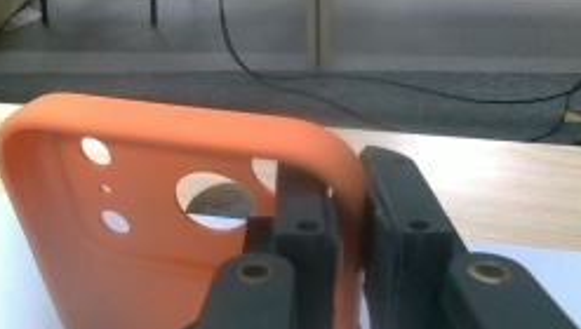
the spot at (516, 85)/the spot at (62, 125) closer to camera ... the spot at (62, 125)
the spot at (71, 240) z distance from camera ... 11.1 centimetres
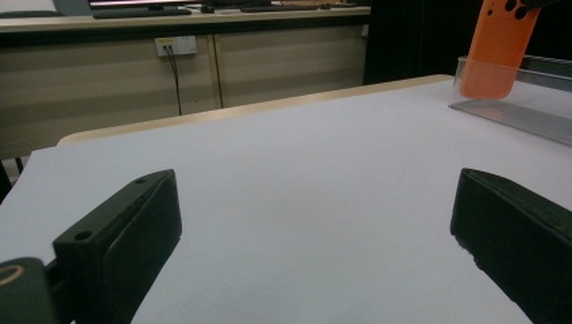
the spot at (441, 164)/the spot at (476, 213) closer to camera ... the spot at (476, 213)
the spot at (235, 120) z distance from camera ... 41.1 centimetres
